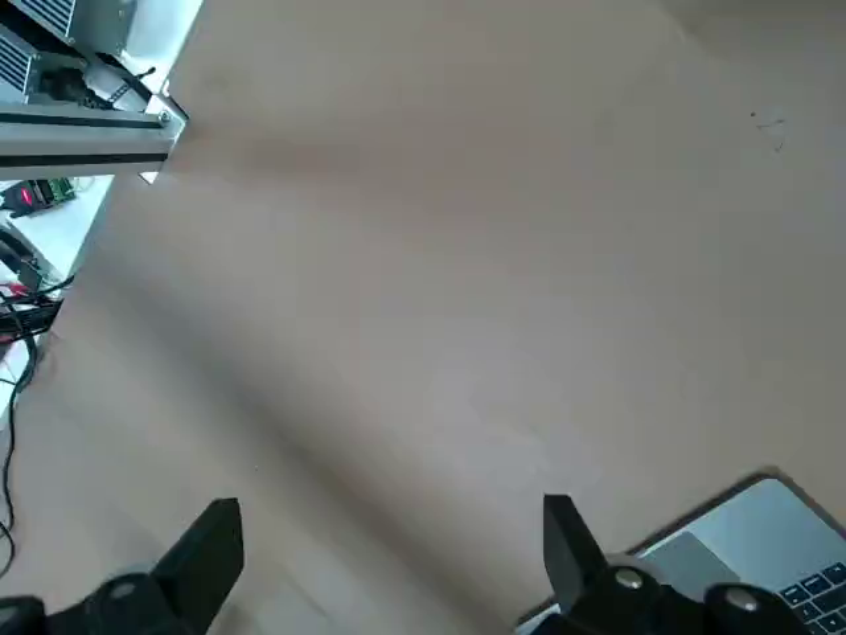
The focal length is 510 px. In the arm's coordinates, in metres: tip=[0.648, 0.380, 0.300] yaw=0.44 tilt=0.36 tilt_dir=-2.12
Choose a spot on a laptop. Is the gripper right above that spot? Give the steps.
Laptop: pixel (762, 535)
Spot straight below the gripper: (523, 280)
Offset right in the image ≈ 0.207 m
Offset up in the image ≈ -0.202 m
Image right, in the arm's axes = (cos(yaw), sin(yaw)) = (cos(0.44), sin(0.44)) = (0.905, 0.426)
Image up, in the arm's axes = (-sin(yaw), cos(yaw)) = (-0.426, 0.905)
Move = offset right × image right + offset up × image up = 0.207 × (0.905, 0.426) + (-0.202) × (-0.426, 0.905) = (0.273, -0.095) m
Goal = tip + move = (0.648, 0.380) + (0.273, -0.095) = (0.921, 0.285) m
Length of the move = √(0.273² + (-0.095)²) = 0.289 m
Lined up (within 0.02 m)? 0.289 ≥ 0.02, so no
